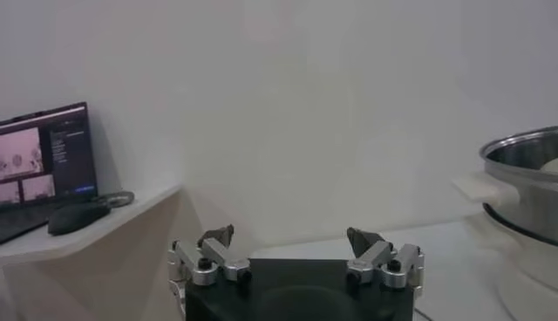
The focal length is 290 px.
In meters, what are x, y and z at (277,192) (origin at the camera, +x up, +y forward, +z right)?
(-0.068, 0.722, -0.003)

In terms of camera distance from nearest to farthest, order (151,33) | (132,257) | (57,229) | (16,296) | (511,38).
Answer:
1. (57,229)
2. (511,38)
3. (151,33)
4. (132,257)
5. (16,296)

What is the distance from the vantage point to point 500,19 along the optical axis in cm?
57.8

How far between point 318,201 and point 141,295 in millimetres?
615

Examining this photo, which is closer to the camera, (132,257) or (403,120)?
(403,120)

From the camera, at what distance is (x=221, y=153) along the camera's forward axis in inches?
28.71

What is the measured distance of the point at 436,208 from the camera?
0.665m

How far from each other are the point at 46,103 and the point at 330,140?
30.87 inches

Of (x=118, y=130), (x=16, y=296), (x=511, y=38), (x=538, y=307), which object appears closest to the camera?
(x=538, y=307)

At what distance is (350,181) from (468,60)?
35.6cm

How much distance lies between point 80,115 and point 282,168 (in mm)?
551

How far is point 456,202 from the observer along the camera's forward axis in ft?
2.151

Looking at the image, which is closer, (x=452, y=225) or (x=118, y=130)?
(x=452, y=225)

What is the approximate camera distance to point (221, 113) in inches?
27.94

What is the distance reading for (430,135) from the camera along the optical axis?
64.0cm

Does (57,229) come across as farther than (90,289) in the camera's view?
No

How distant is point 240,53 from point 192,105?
0.175m

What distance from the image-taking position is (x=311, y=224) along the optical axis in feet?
2.366

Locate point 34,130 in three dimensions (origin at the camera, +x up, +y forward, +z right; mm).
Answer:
(94, 773, -664)

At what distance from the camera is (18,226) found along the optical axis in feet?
1.914

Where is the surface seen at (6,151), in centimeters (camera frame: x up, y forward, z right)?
(3.8, 78.8, -75.3)

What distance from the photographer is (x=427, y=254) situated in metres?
0.549

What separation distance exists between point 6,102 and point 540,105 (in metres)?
1.338
